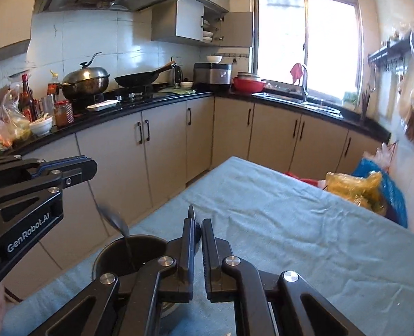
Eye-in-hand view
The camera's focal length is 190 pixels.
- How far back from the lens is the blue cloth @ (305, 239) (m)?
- 0.285 m.
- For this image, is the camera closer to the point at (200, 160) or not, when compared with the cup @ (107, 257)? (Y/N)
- N.
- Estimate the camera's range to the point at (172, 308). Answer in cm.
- 11.8 cm.
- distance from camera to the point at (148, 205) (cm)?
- 125.3 cm.
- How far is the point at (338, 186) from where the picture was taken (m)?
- 0.636 m.
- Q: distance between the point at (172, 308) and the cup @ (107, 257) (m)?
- 0.076 m.
